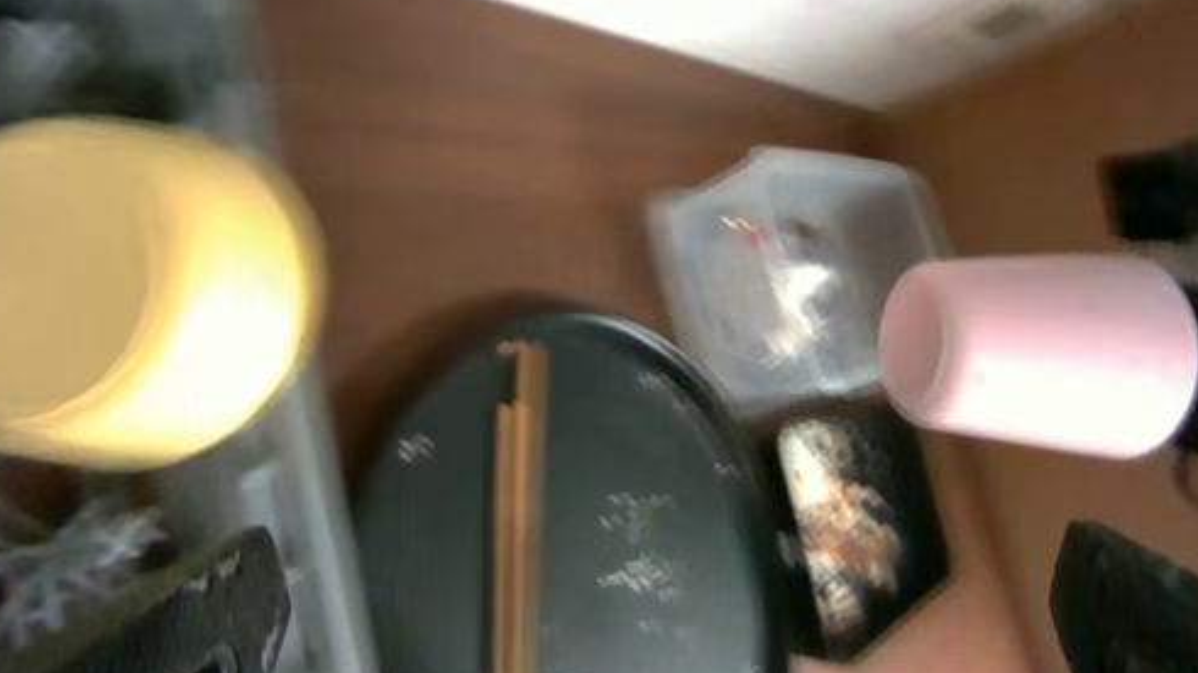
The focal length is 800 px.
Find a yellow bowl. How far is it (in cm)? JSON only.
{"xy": [111, 280], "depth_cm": 22.8}
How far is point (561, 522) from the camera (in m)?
0.47
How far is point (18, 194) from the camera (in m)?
0.23
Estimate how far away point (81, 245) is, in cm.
23.0
